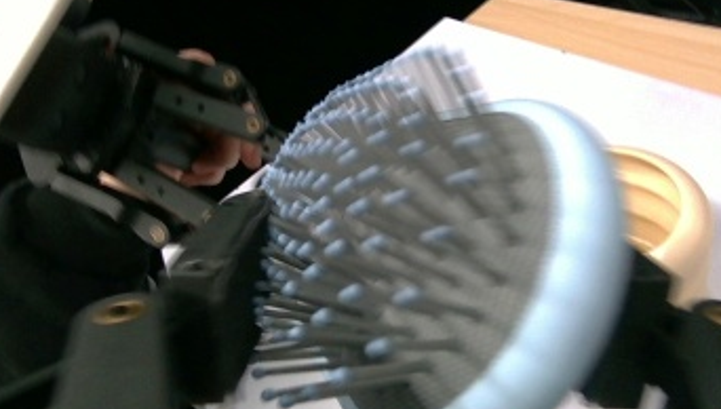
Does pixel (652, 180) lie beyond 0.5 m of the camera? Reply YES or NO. NO.
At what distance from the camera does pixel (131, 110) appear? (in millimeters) 186
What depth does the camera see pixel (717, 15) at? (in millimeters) 1249
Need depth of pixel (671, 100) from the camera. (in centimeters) 39.0
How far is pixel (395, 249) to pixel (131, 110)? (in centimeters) 14.9
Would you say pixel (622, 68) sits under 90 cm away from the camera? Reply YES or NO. YES.
